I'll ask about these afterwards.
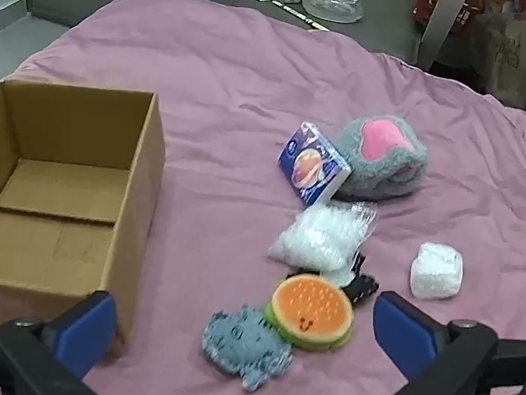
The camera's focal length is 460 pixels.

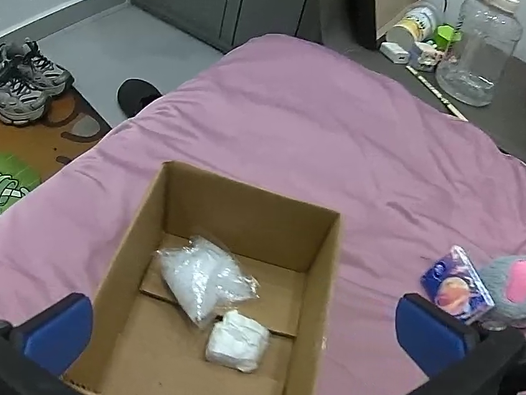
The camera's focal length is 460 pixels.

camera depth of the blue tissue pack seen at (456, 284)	407 millimeters.
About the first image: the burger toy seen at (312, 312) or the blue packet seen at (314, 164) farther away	The blue packet.
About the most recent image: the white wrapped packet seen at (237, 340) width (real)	45 millimeters.
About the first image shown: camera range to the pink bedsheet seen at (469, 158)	496 millimeters.
